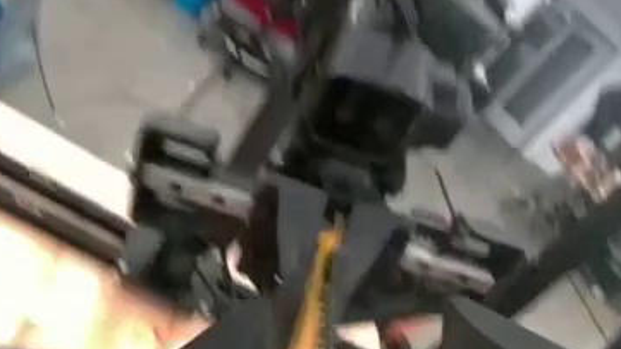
Euclidean distance the held sachet near (308,318) to the surface at (276,24): 4.1m.
camera range to the held sachet near (308,318): 0.2m.
the surface at (544,202)/the surface at (410,234) farther from lens: The surface at (544,202).
the surface at (57,48) depth estimate: 2.7m.
larger camera distance the surface at (276,24) or the surface at (467,334): The surface at (276,24).
depth at the surface at (255,71): 3.9m.
point-to-point distance the surface at (375,69)–the surface at (544,202): 5.3m.
